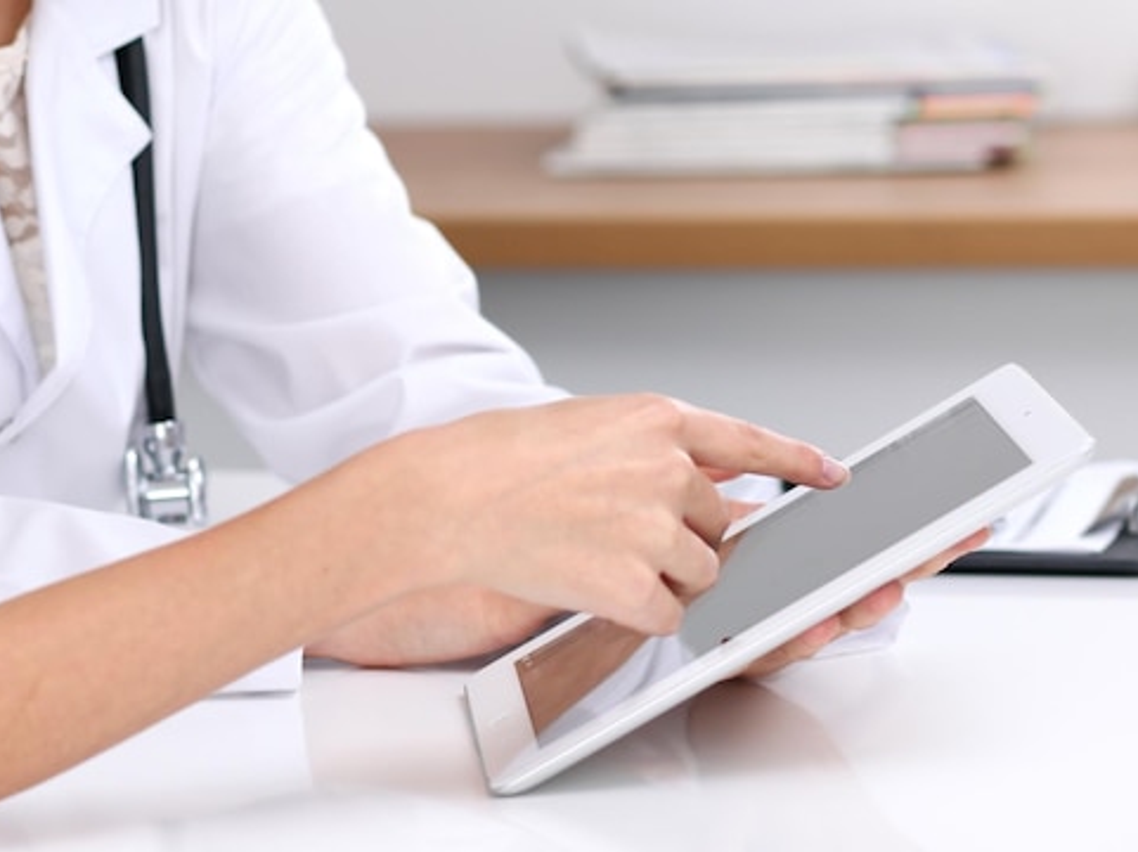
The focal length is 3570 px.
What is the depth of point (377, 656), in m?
1.360
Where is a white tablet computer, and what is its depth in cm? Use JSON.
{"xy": [774, 578], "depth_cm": 123.5}
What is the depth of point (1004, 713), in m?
1.289
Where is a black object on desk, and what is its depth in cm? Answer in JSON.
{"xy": [1127, 545], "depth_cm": 148.8}
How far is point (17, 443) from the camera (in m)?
1.600
